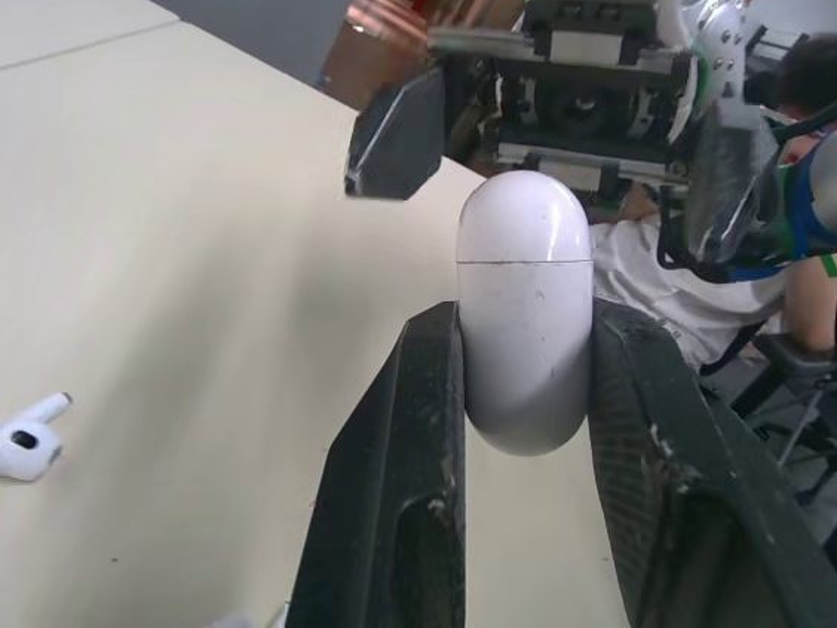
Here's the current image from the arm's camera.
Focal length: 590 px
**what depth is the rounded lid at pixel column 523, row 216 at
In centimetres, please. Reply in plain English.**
The rounded lid at pixel column 523, row 216 has a depth from the camera of 8.5 cm.

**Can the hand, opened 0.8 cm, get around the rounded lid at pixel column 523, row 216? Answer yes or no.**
no

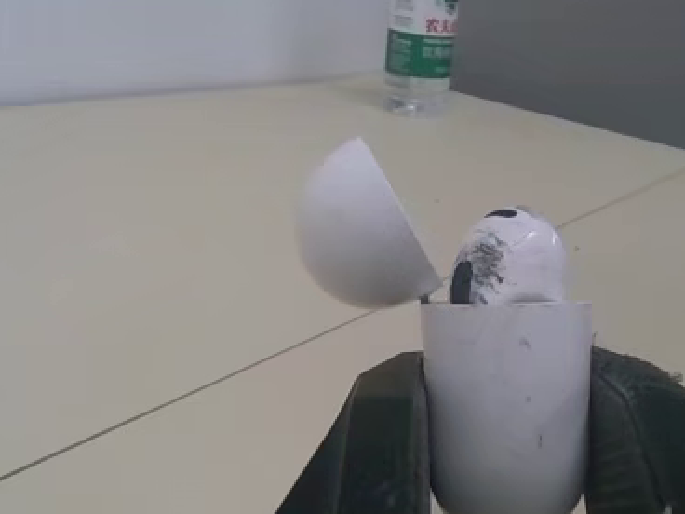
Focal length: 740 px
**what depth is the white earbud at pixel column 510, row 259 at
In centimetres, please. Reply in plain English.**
The white earbud at pixel column 510, row 259 has a depth from the camera of 8.2 cm.

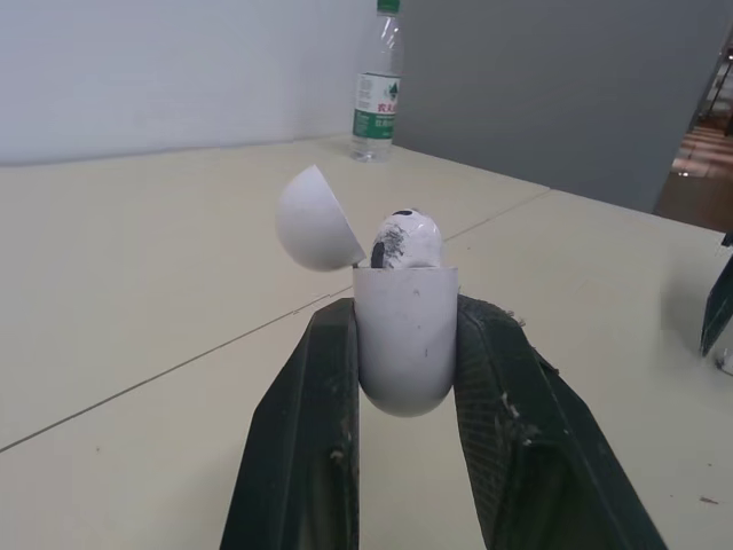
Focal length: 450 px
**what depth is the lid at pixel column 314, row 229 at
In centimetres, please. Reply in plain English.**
The lid at pixel column 314, row 229 has a depth from the camera of 9.0 cm.

